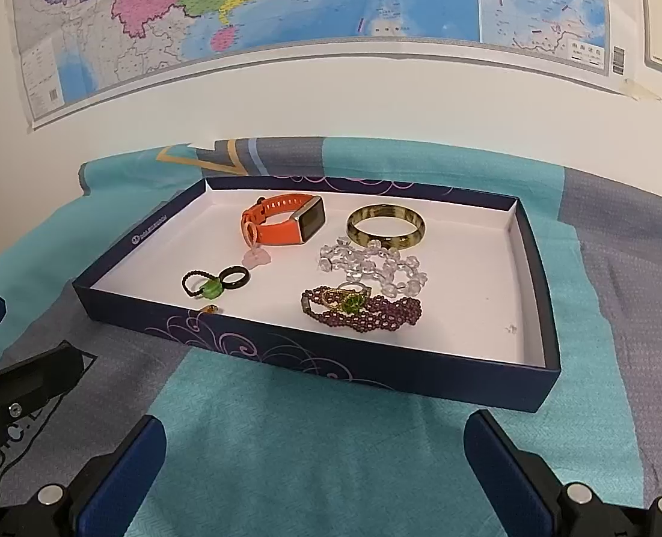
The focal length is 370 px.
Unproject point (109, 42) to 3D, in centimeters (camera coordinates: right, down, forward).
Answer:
(-30.9, -34.2, 39.0)

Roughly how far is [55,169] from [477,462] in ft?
2.648

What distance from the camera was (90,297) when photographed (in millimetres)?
210

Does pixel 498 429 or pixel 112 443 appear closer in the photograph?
pixel 498 429

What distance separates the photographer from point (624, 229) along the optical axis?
29.6cm

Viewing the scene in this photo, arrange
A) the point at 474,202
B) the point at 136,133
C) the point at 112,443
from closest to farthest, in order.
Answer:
the point at 112,443
the point at 474,202
the point at 136,133

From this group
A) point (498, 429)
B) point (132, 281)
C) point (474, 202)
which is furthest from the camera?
point (474, 202)

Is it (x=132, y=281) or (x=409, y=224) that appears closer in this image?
(x=132, y=281)

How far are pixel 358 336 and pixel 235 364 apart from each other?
6.9 centimetres

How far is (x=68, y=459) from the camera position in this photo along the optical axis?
135 millimetres

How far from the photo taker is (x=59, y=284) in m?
0.273

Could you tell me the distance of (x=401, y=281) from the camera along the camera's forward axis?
0.235 metres

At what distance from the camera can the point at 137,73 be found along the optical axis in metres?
0.411

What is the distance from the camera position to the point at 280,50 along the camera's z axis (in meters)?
0.352

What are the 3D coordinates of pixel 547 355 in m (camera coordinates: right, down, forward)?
(0.103, 0.038, 0.150)

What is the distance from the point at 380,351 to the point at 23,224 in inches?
40.54

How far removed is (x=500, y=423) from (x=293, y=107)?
368mm

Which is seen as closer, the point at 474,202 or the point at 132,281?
the point at 132,281

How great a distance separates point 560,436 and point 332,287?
16.0 centimetres

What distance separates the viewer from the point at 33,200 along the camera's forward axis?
65.2 centimetres

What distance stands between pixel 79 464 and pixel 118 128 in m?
0.506

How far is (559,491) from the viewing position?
2.40 inches

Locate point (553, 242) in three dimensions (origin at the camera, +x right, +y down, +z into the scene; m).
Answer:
(0.183, -0.027, 0.265)
